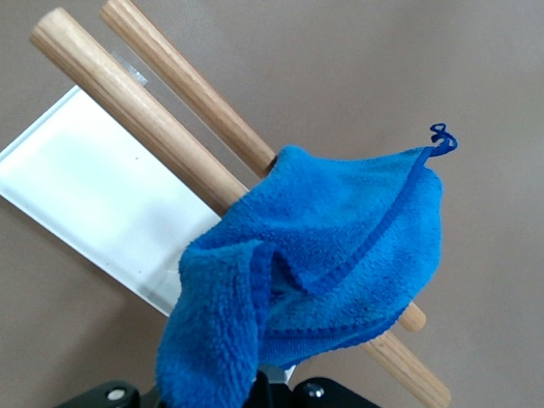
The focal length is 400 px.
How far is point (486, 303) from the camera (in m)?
0.447
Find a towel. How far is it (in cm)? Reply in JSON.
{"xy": [313, 264], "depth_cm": 14.3}
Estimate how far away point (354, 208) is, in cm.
16.4
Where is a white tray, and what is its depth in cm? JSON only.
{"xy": [77, 173], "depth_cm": 24.4}
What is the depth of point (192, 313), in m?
0.123
